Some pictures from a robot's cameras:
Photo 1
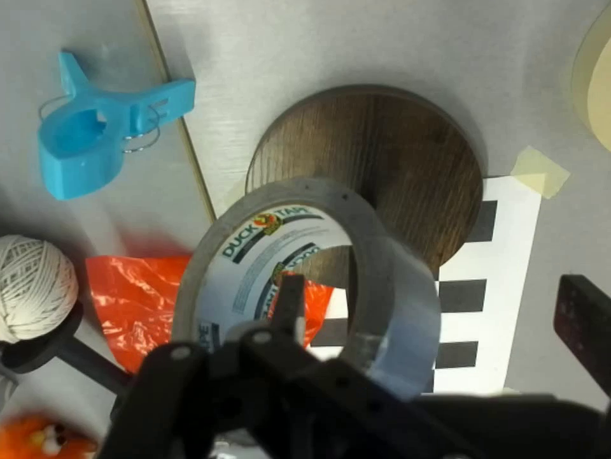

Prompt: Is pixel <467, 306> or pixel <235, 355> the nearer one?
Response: Closer: pixel <235, 355>

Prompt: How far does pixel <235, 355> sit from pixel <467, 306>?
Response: Looks like 34.0 centimetres.

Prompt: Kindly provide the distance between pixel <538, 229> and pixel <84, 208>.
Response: My estimate is 35.4 centimetres.

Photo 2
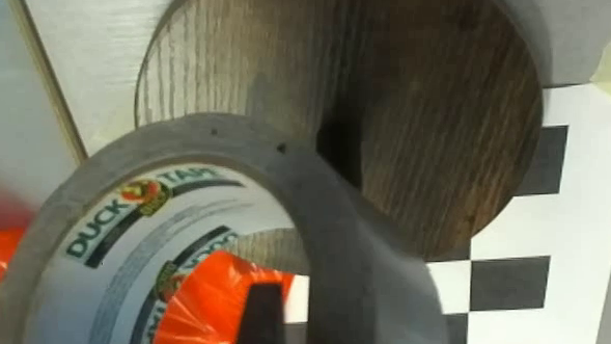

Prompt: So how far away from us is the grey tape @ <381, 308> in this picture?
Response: Close to 15.1 centimetres.

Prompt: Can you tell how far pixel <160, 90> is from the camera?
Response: 31.6 centimetres, roughly.

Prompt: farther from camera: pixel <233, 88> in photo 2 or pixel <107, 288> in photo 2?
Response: My answer is pixel <233, 88> in photo 2.

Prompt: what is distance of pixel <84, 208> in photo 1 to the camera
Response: Maybe 37.6 centimetres.

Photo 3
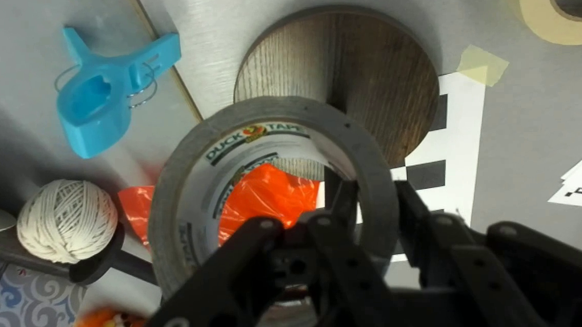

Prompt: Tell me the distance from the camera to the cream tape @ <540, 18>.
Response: Around 25.2 centimetres.

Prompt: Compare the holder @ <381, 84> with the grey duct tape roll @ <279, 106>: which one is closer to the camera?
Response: It's the grey duct tape roll.

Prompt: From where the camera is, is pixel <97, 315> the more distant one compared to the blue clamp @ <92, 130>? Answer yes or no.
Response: yes

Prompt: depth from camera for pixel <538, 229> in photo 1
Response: That's 35.4 centimetres.

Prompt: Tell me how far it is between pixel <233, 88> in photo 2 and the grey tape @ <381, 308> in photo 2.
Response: That's roughly 17.9 centimetres.

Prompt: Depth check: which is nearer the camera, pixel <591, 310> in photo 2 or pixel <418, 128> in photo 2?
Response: Pixel <418, 128> in photo 2, by the look of it.

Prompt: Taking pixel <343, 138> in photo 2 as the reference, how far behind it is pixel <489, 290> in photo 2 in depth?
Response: By about 8.8 centimetres.

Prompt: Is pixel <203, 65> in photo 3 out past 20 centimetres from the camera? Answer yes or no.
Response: yes

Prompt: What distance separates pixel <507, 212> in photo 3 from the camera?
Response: Approximately 44.0 centimetres.

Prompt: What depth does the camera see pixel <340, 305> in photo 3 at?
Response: 9.1 centimetres.

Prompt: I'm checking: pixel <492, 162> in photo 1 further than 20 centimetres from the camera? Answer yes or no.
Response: yes

